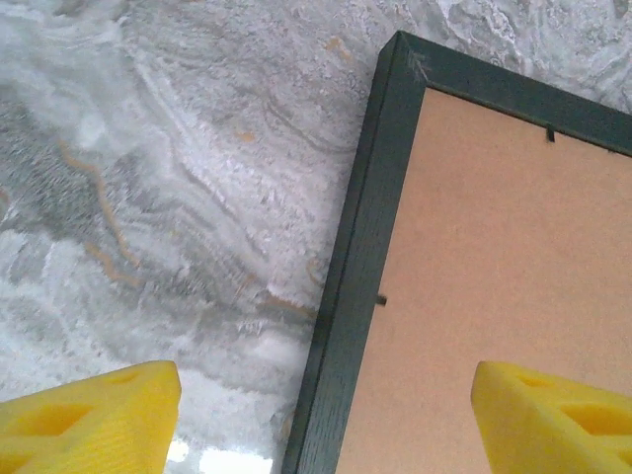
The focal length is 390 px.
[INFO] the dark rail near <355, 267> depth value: 17.2 cm.
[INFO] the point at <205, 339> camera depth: 18.2 cm.
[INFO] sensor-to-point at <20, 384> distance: 16.7 cm.
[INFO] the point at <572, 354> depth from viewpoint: 20.7 cm.
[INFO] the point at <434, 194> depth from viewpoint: 18.3 cm.
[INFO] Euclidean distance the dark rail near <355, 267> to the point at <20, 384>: 15.5 cm.
